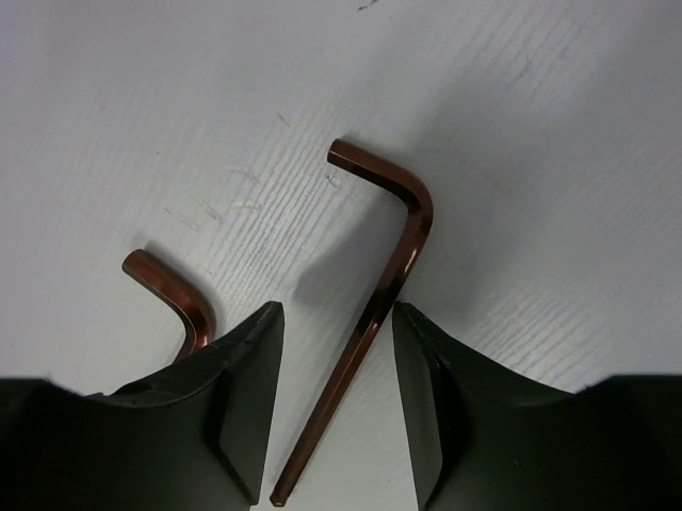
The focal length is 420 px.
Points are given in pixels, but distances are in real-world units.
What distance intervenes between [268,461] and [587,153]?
0.569 ft

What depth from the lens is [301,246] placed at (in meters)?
0.151

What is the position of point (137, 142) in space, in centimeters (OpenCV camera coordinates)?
(-7.3, -4.1, 15.3)

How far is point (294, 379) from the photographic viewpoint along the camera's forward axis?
170 mm

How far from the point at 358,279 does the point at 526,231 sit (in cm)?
5.8

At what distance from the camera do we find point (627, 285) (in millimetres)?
130

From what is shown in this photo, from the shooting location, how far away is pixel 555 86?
118mm

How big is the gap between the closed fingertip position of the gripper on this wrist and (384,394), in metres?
0.041

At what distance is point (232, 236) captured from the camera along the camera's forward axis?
6.14 inches

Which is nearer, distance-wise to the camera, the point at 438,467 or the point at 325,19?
the point at 438,467

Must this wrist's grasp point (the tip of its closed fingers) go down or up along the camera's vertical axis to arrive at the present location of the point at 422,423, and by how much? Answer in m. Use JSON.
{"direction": "down", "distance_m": 0.020}

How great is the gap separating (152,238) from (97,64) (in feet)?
0.213

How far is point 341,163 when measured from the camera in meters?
0.137

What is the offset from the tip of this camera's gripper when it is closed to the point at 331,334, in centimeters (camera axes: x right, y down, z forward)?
(-0.2, 1.0, 1.0)

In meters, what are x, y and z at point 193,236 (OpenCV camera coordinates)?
(-0.055, -0.006, 0.160)

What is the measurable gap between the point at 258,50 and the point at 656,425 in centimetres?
13.7

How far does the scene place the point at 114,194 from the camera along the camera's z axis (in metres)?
0.162

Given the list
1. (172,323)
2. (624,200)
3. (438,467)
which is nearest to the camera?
(438,467)

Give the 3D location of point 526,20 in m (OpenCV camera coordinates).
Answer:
(0.052, -0.064, 0.115)

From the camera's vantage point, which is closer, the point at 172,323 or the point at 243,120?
the point at 243,120

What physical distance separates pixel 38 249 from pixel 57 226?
0.017 meters

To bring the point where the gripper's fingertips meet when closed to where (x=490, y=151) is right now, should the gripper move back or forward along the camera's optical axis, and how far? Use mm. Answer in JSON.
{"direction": "back", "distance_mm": 22}

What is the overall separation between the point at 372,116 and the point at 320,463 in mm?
144

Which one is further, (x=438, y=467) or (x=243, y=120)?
(x=243, y=120)

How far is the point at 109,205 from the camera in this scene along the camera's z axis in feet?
0.539

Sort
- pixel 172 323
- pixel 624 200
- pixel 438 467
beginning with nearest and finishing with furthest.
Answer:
1. pixel 438 467
2. pixel 624 200
3. pixel 172 323

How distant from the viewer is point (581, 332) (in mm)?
138
